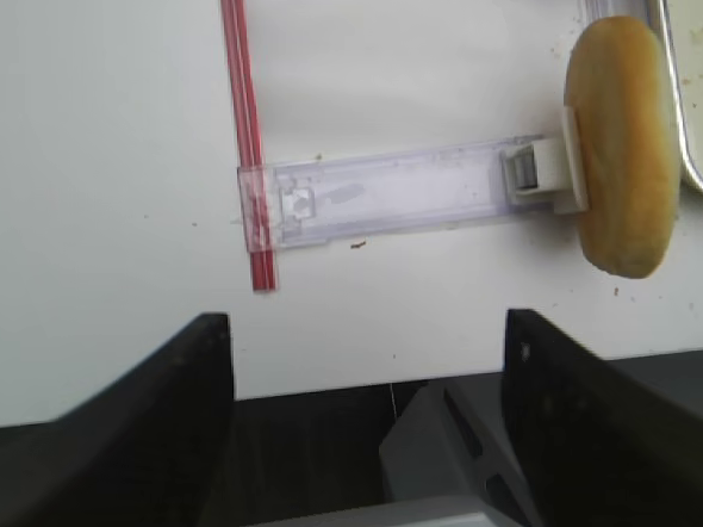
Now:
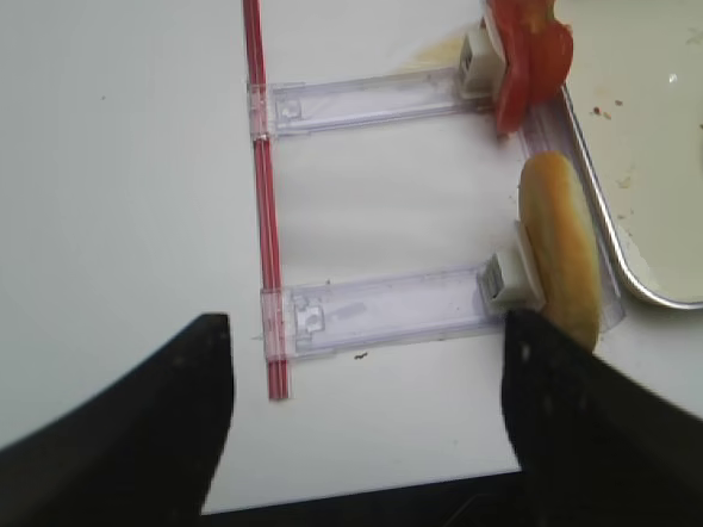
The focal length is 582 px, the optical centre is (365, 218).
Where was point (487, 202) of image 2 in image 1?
[523, 56]
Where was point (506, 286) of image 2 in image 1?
[541, 187]
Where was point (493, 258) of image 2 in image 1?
[528, 148]
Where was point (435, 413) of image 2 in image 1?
[439, 311]
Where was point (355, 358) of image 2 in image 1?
[351, 247]
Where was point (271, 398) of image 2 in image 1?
[255, 290]
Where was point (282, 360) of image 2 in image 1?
[267, 250]
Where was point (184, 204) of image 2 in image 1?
[132, 47]
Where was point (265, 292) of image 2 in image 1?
[242, 170]
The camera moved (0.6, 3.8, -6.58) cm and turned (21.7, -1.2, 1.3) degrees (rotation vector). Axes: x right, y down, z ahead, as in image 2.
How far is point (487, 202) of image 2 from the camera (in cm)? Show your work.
Same point in image 1: (523, 56)
Lens distortion: small
Without the rotation = (523, 56) rotated by (-21.7, 1.2, -1.3) degrees = (530, 277)
Disparity in y = 277 − 202 = 75 px
Pixels from centre = 277 − 218 = 59 px
Depth = (focal length × move down − pixels from centre × move ahead) / disparity = (582 × 3.8 − 59 × (-6.58)) / 75 = (2211.6 − (-388.22)) / 75 = 2599.82 / 75 = 34.7 cm
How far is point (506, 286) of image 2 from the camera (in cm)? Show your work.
Same point in image 1: (541, 187)
Lens distortion: small
Without the rotation = (541, 187) rotated by (-21.7, 1.2, -1.3) degrees = (566, 410)
Disparity in y = 410 − 286 = 124 px
Pixels from centre = 410 − 218 = 192 px
Depth = (focal length × move down − pixels from centre × move ahead) / disparity = (582 × 3.8 − 192 × (-6.58)) / 124 = (2211.6 − (-1263.36)) / 124 = 3474.96 / 124 = 28.0 cm
